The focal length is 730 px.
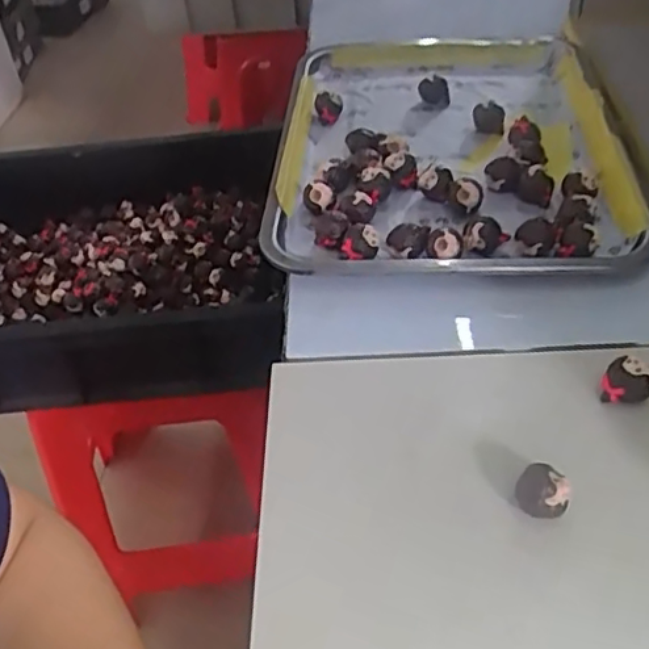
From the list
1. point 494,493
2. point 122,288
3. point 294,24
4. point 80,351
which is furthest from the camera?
point 294,24

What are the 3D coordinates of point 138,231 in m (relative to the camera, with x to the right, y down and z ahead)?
(-0.239, -0.119, 0.940)

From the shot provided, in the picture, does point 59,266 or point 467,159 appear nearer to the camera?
point 467,159

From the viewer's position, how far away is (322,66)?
0.729 m

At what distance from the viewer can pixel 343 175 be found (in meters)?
0.555

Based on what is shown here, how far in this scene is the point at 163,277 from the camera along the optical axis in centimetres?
87.3

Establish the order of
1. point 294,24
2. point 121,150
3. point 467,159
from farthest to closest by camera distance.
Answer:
point 294,24 > point 121,150 > point 467,159

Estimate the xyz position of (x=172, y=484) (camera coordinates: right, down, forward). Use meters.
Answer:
(-0.283, 0.297, 1.364)

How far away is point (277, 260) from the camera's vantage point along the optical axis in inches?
19.02

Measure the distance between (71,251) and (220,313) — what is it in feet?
0.997

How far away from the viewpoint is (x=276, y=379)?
431mm

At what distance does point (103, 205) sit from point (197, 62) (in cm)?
119.9

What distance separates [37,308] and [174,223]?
0.640 ft

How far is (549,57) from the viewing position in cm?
69.9

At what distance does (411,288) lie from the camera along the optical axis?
18.81 inches

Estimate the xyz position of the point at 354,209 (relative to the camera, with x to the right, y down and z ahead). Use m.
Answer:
(0.020, -0.079, 0.507)

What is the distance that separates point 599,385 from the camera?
40.3 cm

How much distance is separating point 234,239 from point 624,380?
1.981ft

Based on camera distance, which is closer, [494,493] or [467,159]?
[494,493]

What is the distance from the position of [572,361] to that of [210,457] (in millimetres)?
1016

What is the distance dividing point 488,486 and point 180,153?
33.04 inches

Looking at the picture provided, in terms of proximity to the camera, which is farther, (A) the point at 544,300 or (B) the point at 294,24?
(B) the point at 294,24

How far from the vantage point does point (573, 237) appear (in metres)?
0.491
